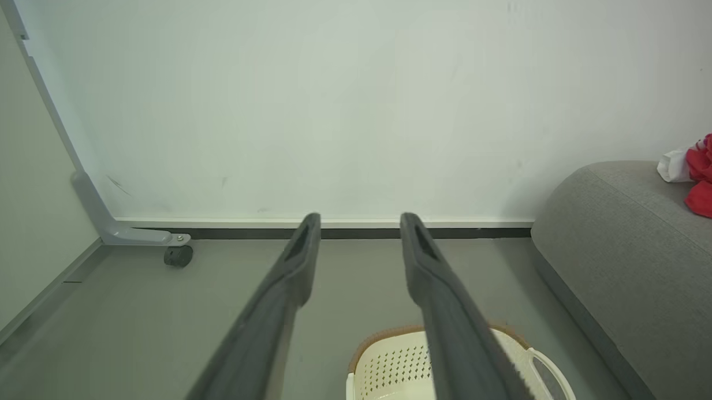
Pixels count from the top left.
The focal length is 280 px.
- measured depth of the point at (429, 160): 70.7 cm
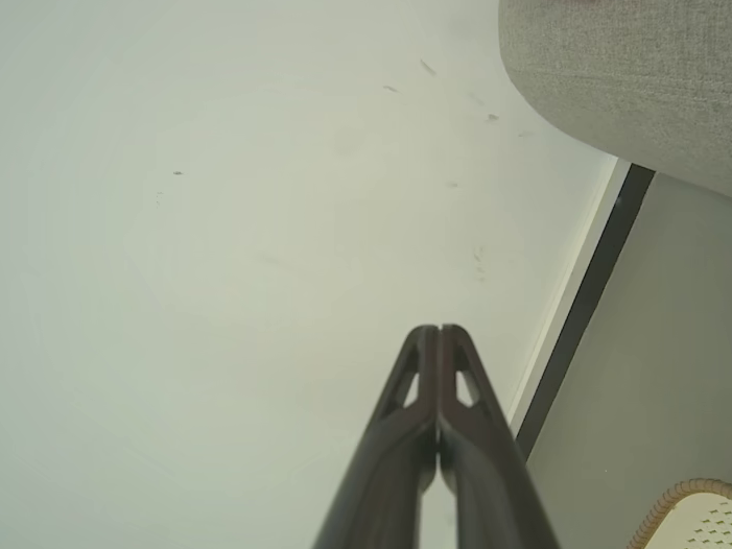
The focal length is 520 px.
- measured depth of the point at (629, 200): 65.0 cm
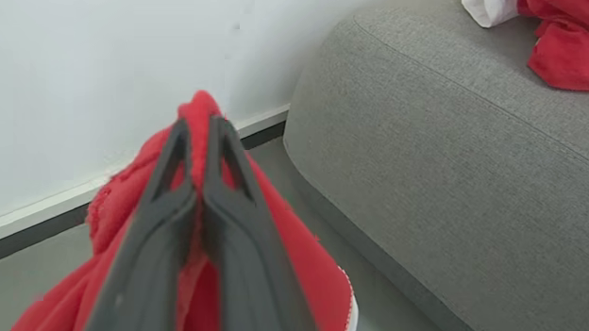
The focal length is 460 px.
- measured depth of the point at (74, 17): 41.8 cm
